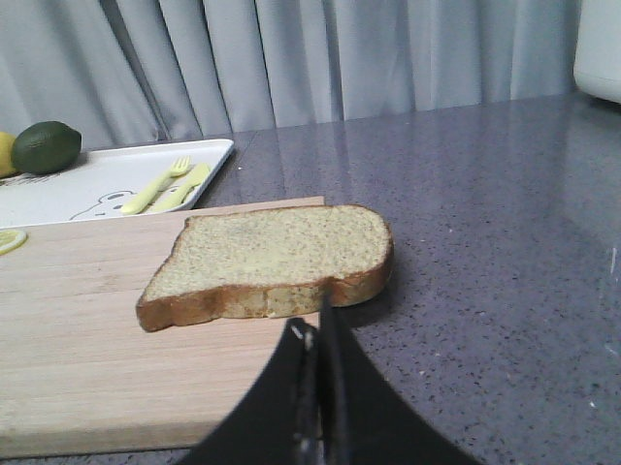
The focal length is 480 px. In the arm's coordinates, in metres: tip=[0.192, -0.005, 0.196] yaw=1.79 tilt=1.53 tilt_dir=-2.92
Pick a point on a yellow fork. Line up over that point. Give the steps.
Yellow fork: at (156, 185)
Where the gripper would land: below the picture
Gap right in the picture ≈ -0.179 m
Gap up in the picture ≈ 0.394 m
Picture right, in the arm's axes = (cos(yaw), sin(yaw)) = (cos(1.79), sin(1.79)) = (-0.217, 0.976)
Picture up, in the arm's axes = (-sin(yaw), cos(yaw)) = (-0.976, -0.217)
Move = gap right × picture right + gap up × picture up = -0.179 × (-0.217, 0.976) + 0.394 × (-0.976, -0.217) = (-0.346, -0.260) m
Goal = tip + move = (0.192, -0.005) + (-0.346, -0.260) = (-0.154, -0.265) m
Distance to move = √((-0.346)² + (-0.260)²) = 0.433 m
Lined up to begin with (within 0.02 m)? 0.433 ≥ 0.02, so no
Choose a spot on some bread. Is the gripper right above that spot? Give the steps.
Bread: at (273, 260)
Where the gripper would land: below the picture
Gap right in the picture ≈ -0.031 m
Gap up in the picture ≈ 0.151 m
Picture right, in the arm's axes = (cos(yaw), sin(yaw)) = (cos(1.79), sin(1.79)) = (-0.217, 0.976)
Picture up, in the arm's axes = (-sin(yaw), cos(yaw)) = (-0.976, -0.217)
Move = gap right × picture right + gap up × picture up = -0.031 × (-0.217, 0.976) + 0.151 × (-0.976, -0.217) = (-0.141, -0.063) m
Goal = tip + move = (0.192, -0.005) + (-0.141, -0.063) = (0.051, -0.068) m
Distance to move = √((-0.141)² + (-0.063)²) = 0.154 m
Lined up (within 0.02 m)? 0.154 ≥ 0.02, so no
